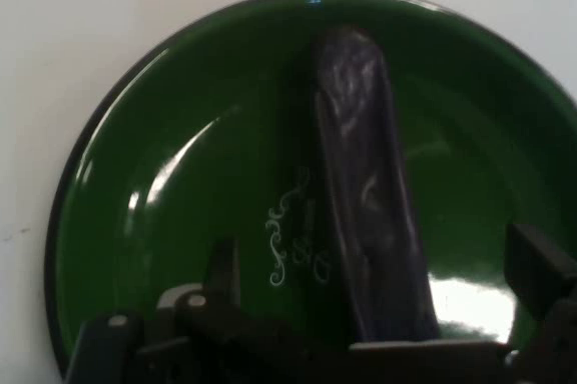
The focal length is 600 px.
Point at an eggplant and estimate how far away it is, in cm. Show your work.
Location: (367, 205)
Edge pixels: (330, 194), (404, 180)
Span in pixels = sqrt((404 - 330)^2 + (194 - 180)^2) = 75 px
Real span ≈ 2.8 cm
Distance from the camera = focal length * real span / span in pixels = 600 * 2.8 / 75 = 22.4 cm
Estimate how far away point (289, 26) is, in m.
0.262
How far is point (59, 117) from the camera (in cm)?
27.3
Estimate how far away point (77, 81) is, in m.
0.279
